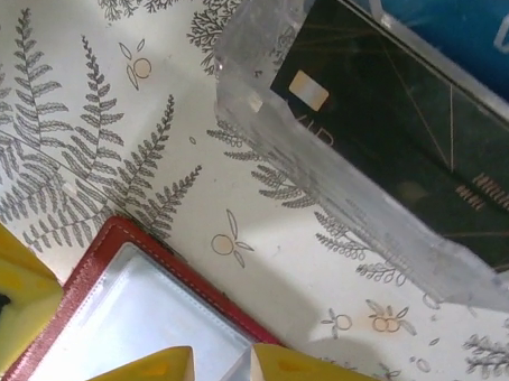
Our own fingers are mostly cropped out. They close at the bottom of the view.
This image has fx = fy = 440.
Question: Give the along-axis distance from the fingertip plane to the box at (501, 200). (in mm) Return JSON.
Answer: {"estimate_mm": 28}

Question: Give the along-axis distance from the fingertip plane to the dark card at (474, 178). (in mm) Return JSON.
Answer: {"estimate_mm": 31}

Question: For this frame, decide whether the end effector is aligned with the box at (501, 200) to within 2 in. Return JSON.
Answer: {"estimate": false}

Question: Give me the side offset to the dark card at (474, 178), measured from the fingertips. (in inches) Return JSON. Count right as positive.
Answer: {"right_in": 2.5}

